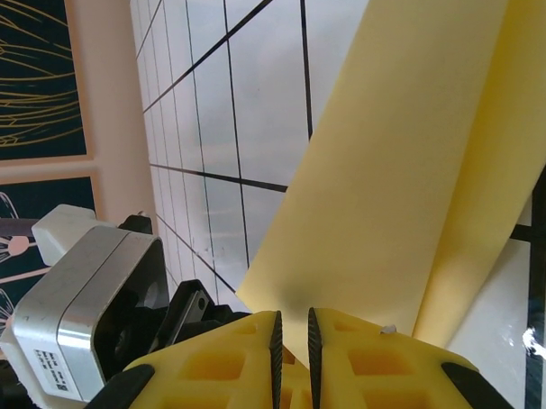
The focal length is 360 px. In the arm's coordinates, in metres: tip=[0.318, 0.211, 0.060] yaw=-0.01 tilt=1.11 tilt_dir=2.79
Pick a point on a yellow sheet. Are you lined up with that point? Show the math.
Yellow sheet: pixel (529, 94)
Spot straight below the gripper: (419, 291)
Offset right in the image ≈ 0.027 m
Offset up in the image ≈ 0.058 m
Image right, in the arm's axes = (cos(yaw), sin(yaw)) = (cos(-0.01), sin(-0.01)) = (1.000, -0.010)
Image up, in the arm's axes = (-sin(yaw), cos(yaw)) = (0.010, 1.000)
Move = offset right * image right + offset up * image up = 0.027 * (1.000, -0.010) + 0.058 * (0.010, 1.000) = (0.028, 0.058) m
Goal = tip + move = (0.318, 0.211) + (0.028, 0.058) = (0.346, 0.269) m
Distance to move = sqrt(0.028^2 + 0.058^2) = 0.064 m
Lined up (within 0.02 m)? 0.064 >= 0.02, so no
